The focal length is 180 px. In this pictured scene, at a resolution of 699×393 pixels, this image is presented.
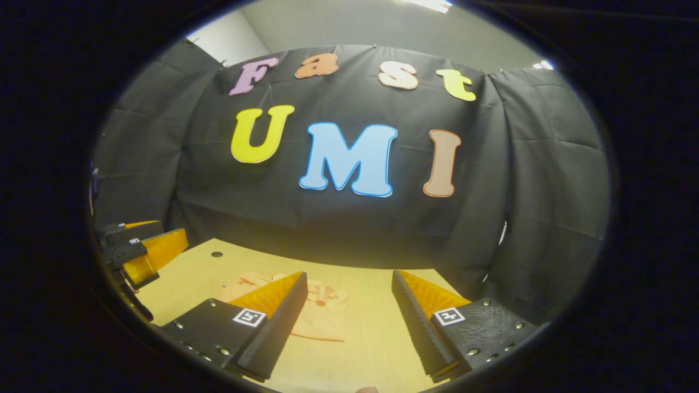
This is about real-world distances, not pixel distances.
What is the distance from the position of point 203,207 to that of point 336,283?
0.718m

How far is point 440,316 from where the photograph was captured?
0.062 m

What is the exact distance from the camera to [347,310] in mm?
395

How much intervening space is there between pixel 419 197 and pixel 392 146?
0.240 m

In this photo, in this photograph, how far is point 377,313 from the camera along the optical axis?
38.9 cm

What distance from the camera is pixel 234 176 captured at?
0.626 metres

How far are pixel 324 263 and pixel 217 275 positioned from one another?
1.429 ft

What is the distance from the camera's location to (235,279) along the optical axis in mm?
421

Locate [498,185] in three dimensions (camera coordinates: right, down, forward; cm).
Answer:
(67.7, -8.1, 58.2)

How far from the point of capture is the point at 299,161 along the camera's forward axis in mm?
619

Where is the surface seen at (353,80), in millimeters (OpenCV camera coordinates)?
(15, -588, 583)

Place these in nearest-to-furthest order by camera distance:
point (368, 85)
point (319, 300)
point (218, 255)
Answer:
point (319, 300), point (218, 255), point (368, 85)

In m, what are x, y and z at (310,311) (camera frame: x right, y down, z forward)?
(-0.105, 0.333, 0.366)

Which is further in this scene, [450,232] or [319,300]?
[450,232]

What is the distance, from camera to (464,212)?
2.050 ft

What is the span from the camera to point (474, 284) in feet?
2.009

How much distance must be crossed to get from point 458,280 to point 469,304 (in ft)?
2.643

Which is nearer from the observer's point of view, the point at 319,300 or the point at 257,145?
the point at 319,300

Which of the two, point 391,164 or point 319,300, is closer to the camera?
point 319,300

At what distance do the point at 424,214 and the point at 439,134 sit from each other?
0.371 metres

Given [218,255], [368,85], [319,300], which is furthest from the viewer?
[368,85]

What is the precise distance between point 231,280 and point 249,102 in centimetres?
85.2

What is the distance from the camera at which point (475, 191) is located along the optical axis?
60.2 cm
